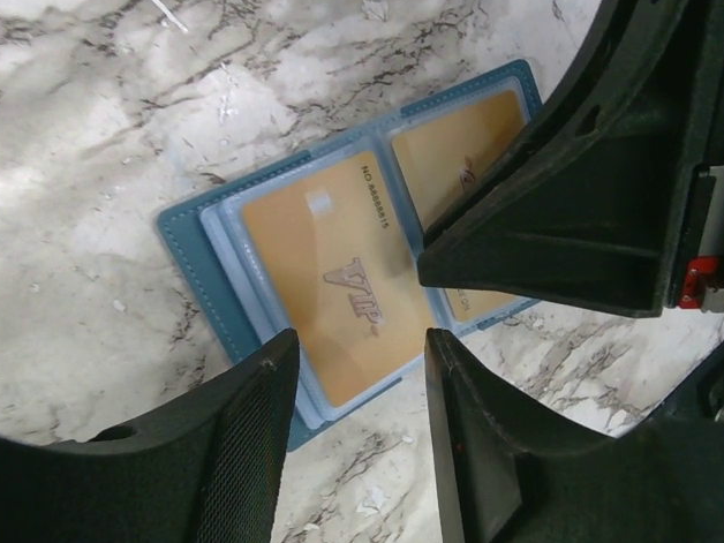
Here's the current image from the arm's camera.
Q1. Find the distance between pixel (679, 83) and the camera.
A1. 117 mm.

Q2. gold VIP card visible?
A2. Yes.

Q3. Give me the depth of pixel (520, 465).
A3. 52 mm.

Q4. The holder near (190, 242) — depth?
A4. 170 mm.

